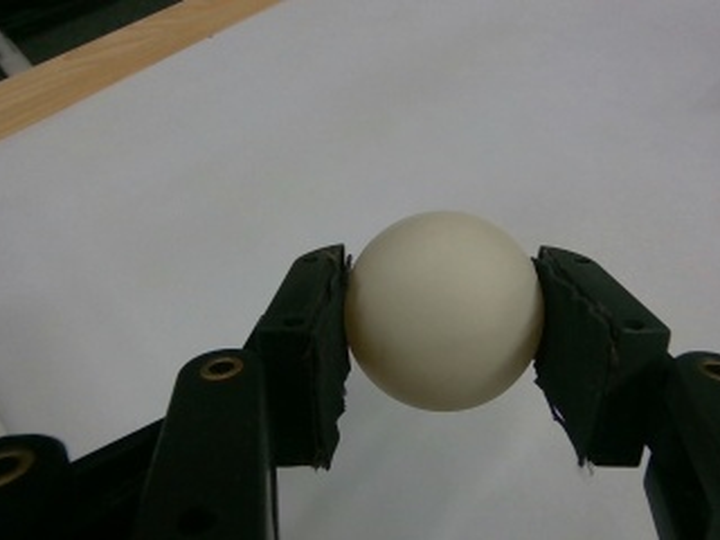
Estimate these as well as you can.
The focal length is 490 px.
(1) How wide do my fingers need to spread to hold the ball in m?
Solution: 0.033 metres
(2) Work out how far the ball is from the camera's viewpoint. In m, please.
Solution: 0.076 metres
